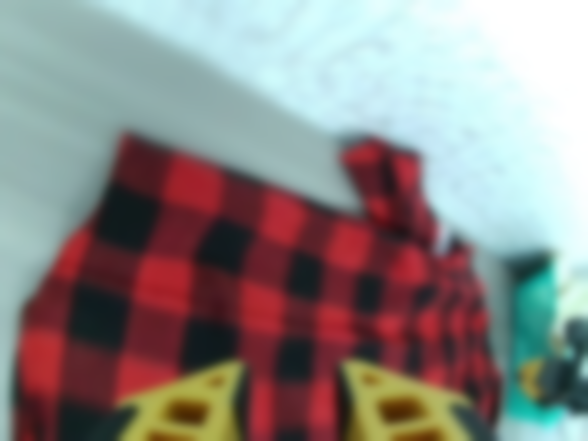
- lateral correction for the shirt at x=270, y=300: Left.
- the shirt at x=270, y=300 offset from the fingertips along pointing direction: 146 millimetres.
